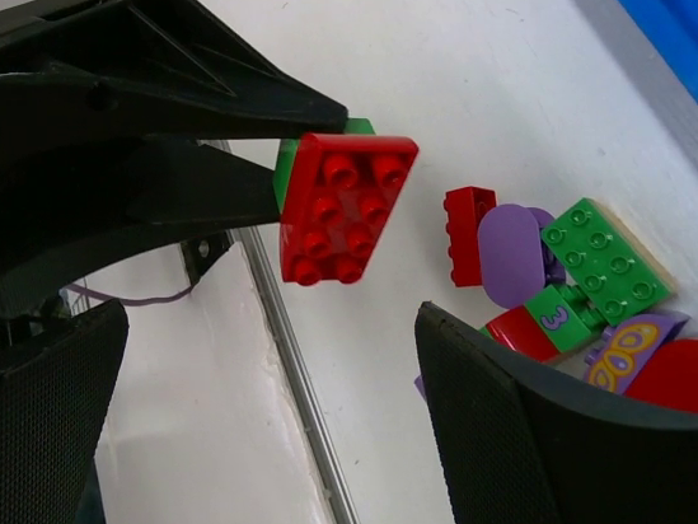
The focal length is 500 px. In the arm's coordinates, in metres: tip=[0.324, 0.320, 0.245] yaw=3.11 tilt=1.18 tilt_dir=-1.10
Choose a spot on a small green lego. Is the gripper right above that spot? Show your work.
Small green lego: at (558, 308)
Spot straight below the gripper: (538, 300)
Offset right in the picture ≈ 0.010 m
Offset up in the picture ≈ -0.005 m
Picture right, in the arm's axes = (cos(yaw), sin(yaw)) = (cos(3.11), sin(3.11)) = (-1.000, 0.032)
Picture up, in the arm's axes = (-sin(yaw), cos(yaw)) = (-0.032, -1.000)
Move = offset right * picture right + offset up * picture up = 0.010 * (-1.000, 0.032) + (-0.005) * (-0.032, -1.000) = (-0.010, 0.005) m
New position = tip + move = (0.324, 0.320) + (-0.010, 0.005) = (0.314, 0.325) m
Length of the move = sqrt((-0.010)^2 + 0.005^2) = 0.011 m
Lined up (within 0.02 m)? 0.011 < 0.02, so yes
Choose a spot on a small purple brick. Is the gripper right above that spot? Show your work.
Small purple brick: at (513, 257)
Spot straight below the gripper: (538, 300)
Offset right in the picture ≈ -0.020 m
Offset up in the picture ≈ 0.024 m
Picture right, in the arm's axes = (cos(yaw), sin(yaw)) = (cos(3.11), sin(3.11)) = (-1.000, 0.032)
Picture up, in the arm's axes = (-sin(yaw), cos(yaw)) = (-0.032, -1.000)
Move = offset right * picture right + offset up * picture up = -0.020 * (-1.000, 0.032) + 0.024 * (-0.032, -1.000) = (0.019, -0.025) m
New position = tip + move = (0.324, 0.320) + (0.019, -0.025) = (0.343, 0.295) m
Length of the move = sqrt(0.019^2 + (-0.025)^2) = 0.031 m
Lined up (within 0.02 m)? 0.031 >= 0.02, so no
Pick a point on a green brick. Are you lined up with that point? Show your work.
Green brick: at (598, 253)
Spot straight below the gripper: (538, 300)
Offset right in the picture ≈ 0.025 m
Offset up in the picture ≈ 0.025 m
Picture right, in the arm's axes = (cos(yaw), sin(yaw)) = (cos(3.11), sin(3.11)) = (-1.000, 0.032)
Picture up, in the arm's axes = (-sin(yaw), cos(yaw)) = (-0.032, -1.000)
Move = offset right * picture right + offset up * picture up = 0.025 * (-1.000, 0.032) + 0.025 * (-0.032, -1.000) = (-0.026, -0.024) m
New position = tip + move = (0.324, 0.320) + (-0.026, -0.024) = (0.298, 0.296) m
Length of the move = sqrt((-0.026)^2 + (-0.024)^2) = 0.035 m
Lined up (within 0.02 m)? 0.035 >= 0.02, so no
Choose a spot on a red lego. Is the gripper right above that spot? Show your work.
Red lego: at (346, 183)
Spot straight below the gripper: (538, 300)
Offset right in the picture ≈ 0.018 m, after correcting for the viewing angle (in raw pixels, the point is left of the landing spot)
Offset up in the picture ≈ 0.038 m
Picture right, in the arm's axes = (cos(yaw), sin(yaw)) = (cos(3.11), sin(3.11)) = (-1.000, 0.032)
Picture up, in the arm's axes = (-sin(yaw), cos(yaw)) = (-0.032, -1.000)
Move = offset right * picture right + offset up * picture up = 0.018 * (-1.000, 0.032) + 0.038 * (-0.032, -1.000) = (-0.019, -0.037) m
New position = tip + move = (0.324, 0.320) + (-0.019, -0.037) = (0.305, 0.283) m
Length of the move = sqrt((-0.019)^2 + (-0.037)^2) = 0.042 m
Lined up (within 0.02 m)? 0.042 >= 0.02, so no
